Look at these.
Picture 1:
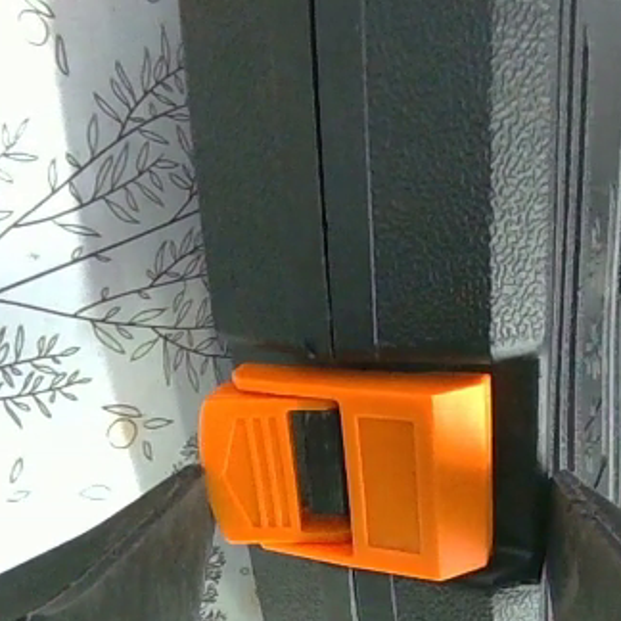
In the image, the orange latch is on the right.
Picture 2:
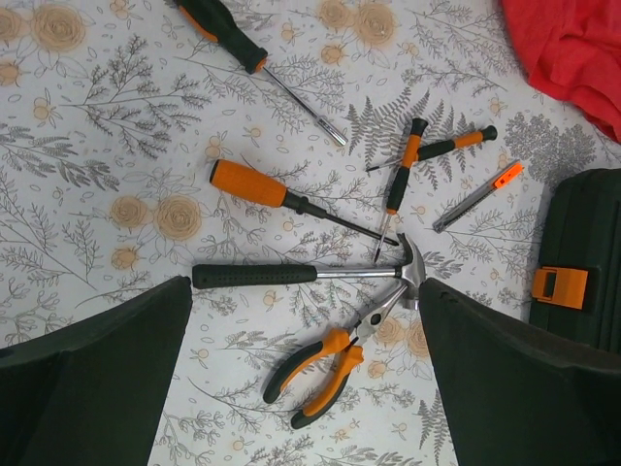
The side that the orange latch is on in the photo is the right.
